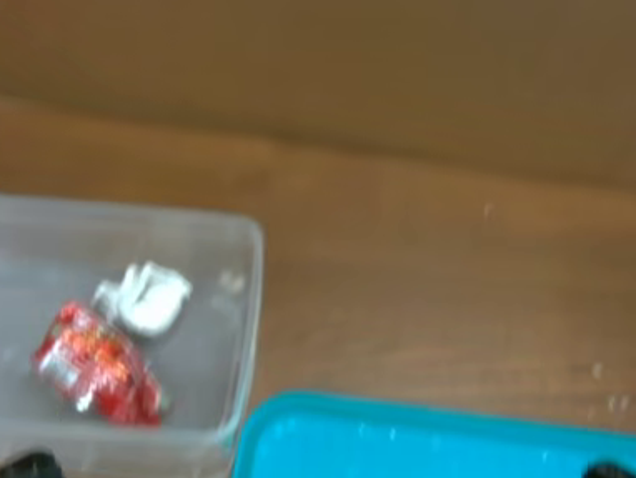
Grasp planning: width of the red wrapper?
[a] 2.6 inches
[b] 1.6 inches
[a] 2.6 inches

What is the maximum extent of the red wrapper?
[a] 4.7 inches
[b] 9.7 inches
[a] 4.7 inches

